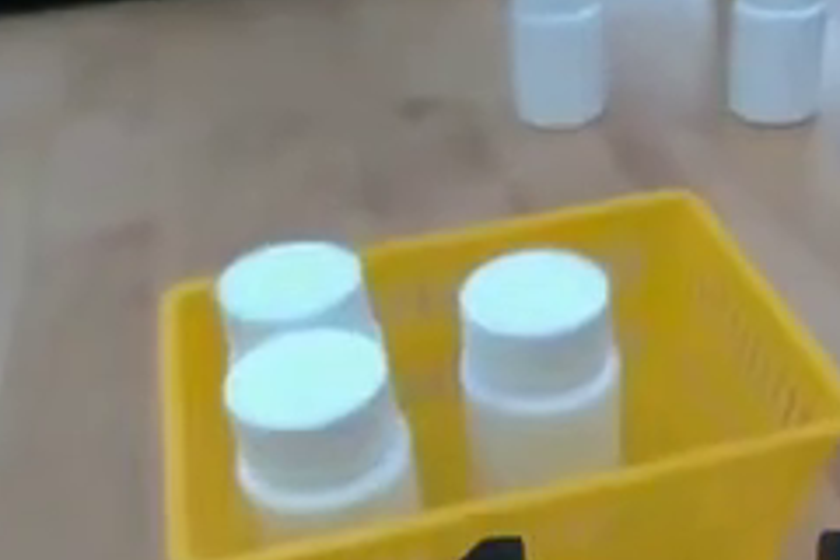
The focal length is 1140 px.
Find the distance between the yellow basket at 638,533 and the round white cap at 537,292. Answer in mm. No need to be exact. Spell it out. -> fifty-nine millimetres
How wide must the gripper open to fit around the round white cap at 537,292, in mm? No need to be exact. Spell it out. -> thirty-three millimetres
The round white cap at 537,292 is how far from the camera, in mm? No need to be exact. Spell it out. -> two hundred sixty-one millimetres
